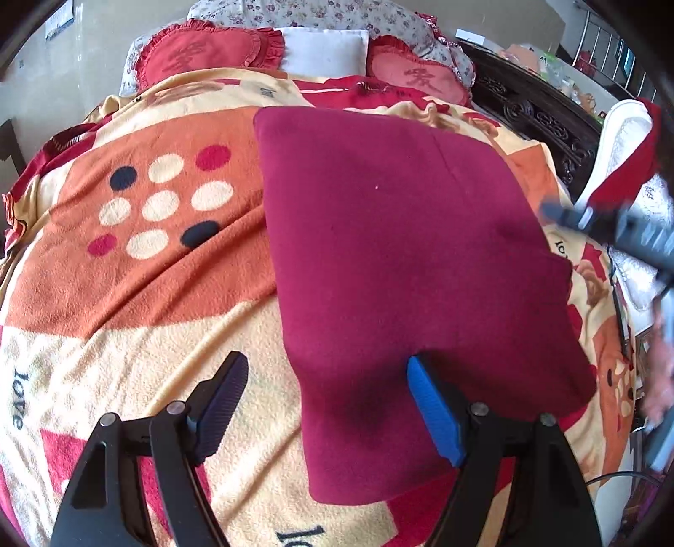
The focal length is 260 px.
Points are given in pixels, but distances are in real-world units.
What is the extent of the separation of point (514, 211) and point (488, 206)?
0.02 meters

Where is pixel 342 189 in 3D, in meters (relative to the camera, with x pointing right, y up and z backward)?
(0.009, 0.053, -0.134)

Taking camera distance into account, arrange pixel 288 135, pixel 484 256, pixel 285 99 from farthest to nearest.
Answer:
1. pixel 285 99
2. pixel 288 135
3. pixel 484 256

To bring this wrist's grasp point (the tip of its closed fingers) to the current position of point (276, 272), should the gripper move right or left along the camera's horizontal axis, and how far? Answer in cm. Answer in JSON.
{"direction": "left", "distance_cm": 2.6}

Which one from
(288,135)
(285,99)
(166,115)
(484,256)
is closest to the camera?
(484,256)

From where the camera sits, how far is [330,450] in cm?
10.5

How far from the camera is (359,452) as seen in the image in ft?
0.34

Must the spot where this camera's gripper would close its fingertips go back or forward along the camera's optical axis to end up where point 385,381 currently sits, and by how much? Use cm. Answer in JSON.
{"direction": "back", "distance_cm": 2.1}

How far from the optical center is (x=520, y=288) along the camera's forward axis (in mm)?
120

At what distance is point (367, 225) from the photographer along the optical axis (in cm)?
12.8

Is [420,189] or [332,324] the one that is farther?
[420,189]

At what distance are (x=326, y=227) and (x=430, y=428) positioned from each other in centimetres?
10.3

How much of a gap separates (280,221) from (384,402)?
0.11 meters

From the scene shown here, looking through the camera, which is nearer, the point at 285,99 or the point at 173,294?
the point at 173,294

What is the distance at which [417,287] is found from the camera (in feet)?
0.39

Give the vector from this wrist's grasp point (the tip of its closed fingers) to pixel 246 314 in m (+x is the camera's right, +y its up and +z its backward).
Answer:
(-0.049, 0.018, -0.026)

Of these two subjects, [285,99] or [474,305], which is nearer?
[474,305]

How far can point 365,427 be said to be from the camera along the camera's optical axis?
106 millimetres

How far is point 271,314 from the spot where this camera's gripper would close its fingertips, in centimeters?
4.8

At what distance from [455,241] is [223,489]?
0.19 metres

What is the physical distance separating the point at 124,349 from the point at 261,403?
3.98 inches

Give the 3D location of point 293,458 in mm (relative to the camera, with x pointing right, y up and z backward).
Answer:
(-17, -93, -118)

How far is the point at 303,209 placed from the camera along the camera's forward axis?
13.2 centimetres

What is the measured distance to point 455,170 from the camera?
15.1 centimetres

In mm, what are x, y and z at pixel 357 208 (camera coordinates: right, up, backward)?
(16, 42, -131)

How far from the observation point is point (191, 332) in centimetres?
14.6
